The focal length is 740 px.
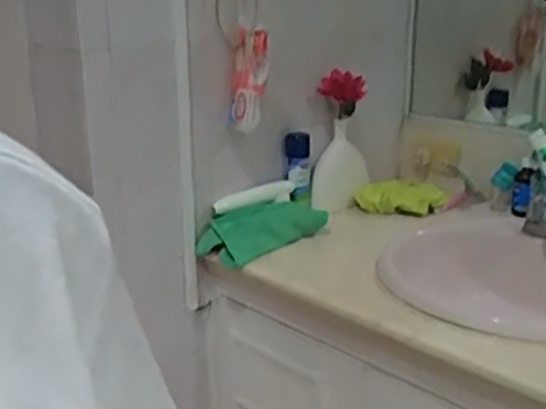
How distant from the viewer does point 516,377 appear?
3.258 feet

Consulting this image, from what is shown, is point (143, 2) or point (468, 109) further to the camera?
point (468, 109)

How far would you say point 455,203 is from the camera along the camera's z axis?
1.796 m

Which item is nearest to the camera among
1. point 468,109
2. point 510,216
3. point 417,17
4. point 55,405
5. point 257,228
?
point 55,405

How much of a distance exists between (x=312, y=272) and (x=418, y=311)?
0.302 m

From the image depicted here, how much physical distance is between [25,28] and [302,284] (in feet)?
2.361

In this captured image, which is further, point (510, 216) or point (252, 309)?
point (510, 216)

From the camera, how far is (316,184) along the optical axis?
1.631 metres

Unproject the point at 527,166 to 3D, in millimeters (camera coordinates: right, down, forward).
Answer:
(537, -80, 1566)

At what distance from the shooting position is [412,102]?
6.542 ft

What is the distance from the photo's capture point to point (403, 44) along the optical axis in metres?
1.928

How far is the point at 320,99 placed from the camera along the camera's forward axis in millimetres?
1650

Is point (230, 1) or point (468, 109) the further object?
point (468, 109)

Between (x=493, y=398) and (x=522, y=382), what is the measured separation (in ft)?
0.214

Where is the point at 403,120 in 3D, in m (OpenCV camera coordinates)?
(0.350, -0.226, 1.988)

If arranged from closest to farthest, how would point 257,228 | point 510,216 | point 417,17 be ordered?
point 257,228 → point 510,216 → point 417,17

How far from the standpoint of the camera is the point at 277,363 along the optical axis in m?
1.362

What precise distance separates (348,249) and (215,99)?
15.40 inches

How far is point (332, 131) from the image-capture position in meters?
1.657

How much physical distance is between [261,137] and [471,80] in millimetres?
796

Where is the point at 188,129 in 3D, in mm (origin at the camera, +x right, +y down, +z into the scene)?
(-163, -146, 1419)

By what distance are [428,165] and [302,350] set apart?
0.737m

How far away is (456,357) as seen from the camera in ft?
3.519
